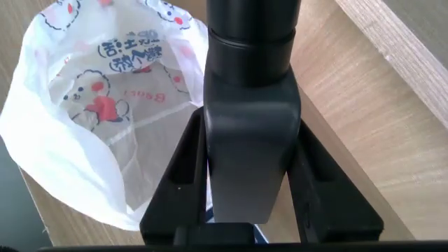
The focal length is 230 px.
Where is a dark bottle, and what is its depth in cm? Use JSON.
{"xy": [250, 92], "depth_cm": 8.1}
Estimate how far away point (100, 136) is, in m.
0.329
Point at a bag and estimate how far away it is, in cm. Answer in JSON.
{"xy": [105, 95], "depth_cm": 35.0}
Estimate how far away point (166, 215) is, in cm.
6.9
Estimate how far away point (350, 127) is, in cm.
43.1
